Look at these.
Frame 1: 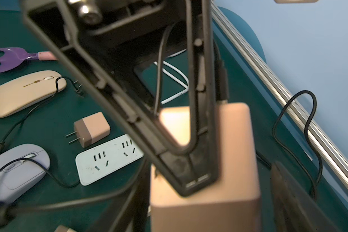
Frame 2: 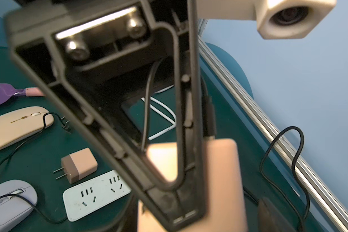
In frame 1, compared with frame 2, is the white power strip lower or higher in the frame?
Higher
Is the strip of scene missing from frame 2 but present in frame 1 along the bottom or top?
Bottom
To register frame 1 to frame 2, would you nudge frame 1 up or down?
Down
